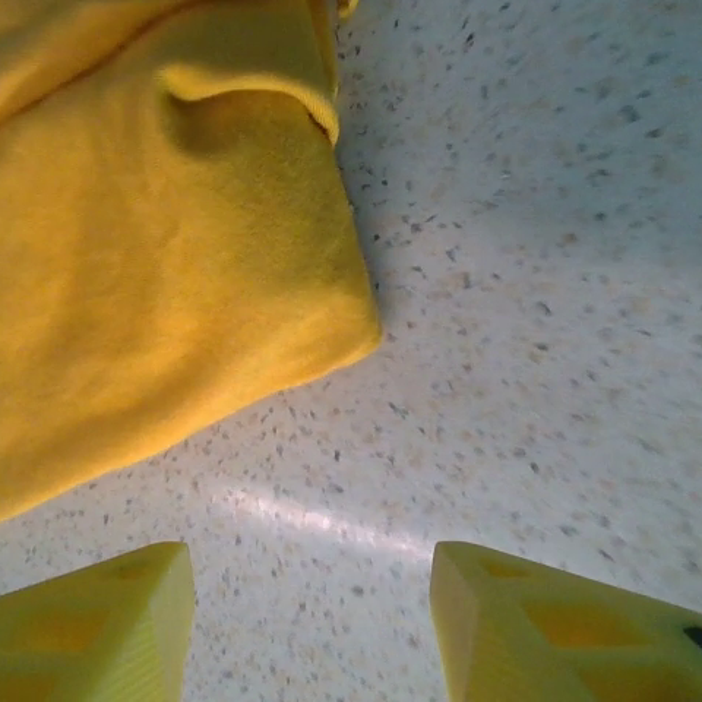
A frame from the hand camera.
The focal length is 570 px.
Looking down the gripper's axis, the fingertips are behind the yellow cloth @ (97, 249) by 7 cm.
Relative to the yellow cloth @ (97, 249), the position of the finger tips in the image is lower.
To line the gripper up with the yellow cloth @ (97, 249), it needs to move 5 cm left.
